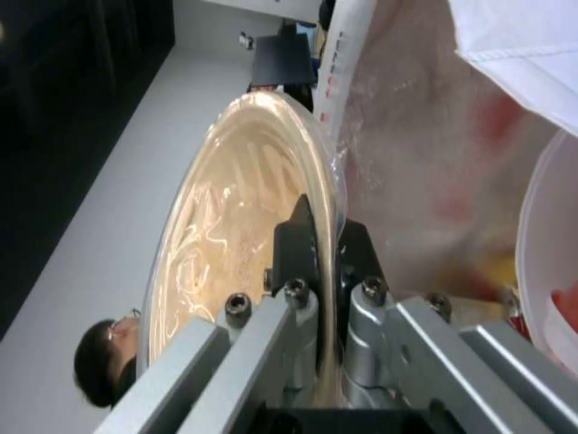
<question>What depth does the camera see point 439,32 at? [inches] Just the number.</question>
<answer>10.1</answer>
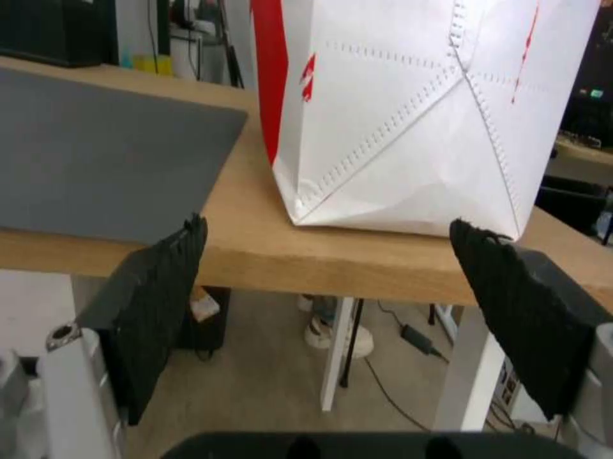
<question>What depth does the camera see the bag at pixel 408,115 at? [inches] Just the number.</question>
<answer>8.0</answer>
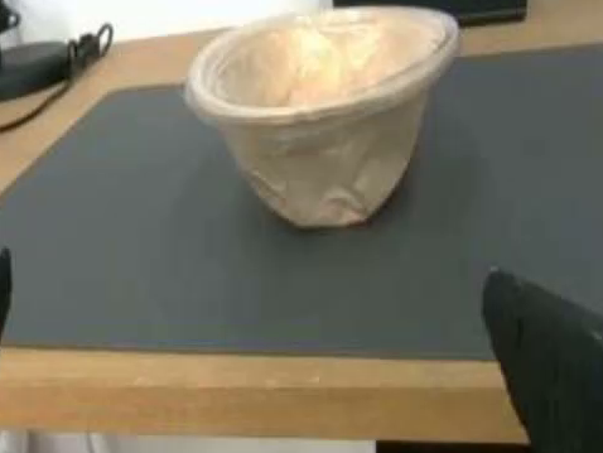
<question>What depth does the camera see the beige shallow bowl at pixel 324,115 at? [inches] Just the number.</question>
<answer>11.1</answer>
